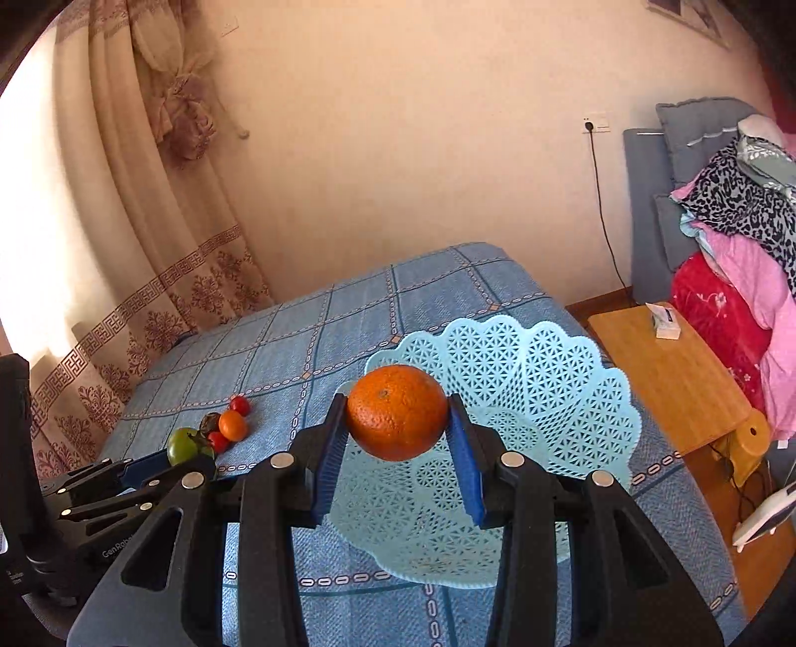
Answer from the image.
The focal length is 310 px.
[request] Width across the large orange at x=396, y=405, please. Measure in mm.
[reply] about 37 mm
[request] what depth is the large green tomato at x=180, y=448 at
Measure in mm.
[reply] about 150 mm
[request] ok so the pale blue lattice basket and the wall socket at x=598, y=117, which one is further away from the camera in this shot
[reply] the wall socket
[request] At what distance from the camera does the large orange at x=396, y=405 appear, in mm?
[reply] about 103 mm
